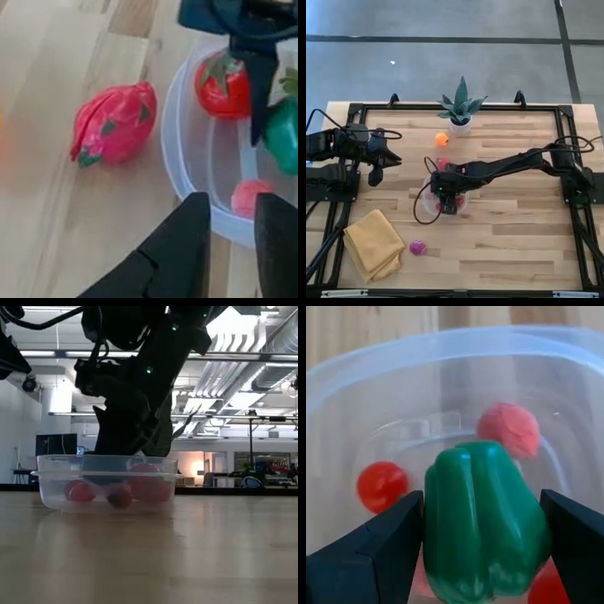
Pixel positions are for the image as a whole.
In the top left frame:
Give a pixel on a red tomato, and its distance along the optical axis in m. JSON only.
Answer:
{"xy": [223, 86], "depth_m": 0.324}

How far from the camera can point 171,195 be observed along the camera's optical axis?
33.4 cm

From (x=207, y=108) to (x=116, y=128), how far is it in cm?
6.9

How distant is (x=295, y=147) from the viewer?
288mm

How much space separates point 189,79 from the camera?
342mm

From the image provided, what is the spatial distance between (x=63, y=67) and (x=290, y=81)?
7.48 inches

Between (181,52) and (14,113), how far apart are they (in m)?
0.150

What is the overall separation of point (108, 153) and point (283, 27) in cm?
14.5

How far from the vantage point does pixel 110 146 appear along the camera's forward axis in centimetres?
31.9

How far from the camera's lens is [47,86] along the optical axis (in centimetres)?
38.4

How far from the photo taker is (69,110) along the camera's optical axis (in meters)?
0.372

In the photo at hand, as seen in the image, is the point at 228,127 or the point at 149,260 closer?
the point at 149,260

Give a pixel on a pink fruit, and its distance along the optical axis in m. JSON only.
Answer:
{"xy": [116, 122], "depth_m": 0.316}

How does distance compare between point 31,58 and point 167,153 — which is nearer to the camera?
point 167,153

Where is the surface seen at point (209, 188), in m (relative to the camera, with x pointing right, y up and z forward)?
(0.045, -0.029, 0.331)

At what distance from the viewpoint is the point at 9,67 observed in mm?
394

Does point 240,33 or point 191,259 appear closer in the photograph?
point 191,259

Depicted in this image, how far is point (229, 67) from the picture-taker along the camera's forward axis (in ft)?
1.074

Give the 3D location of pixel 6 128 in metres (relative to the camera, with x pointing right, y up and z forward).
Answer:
(-0.108, 0.015, 0.362)
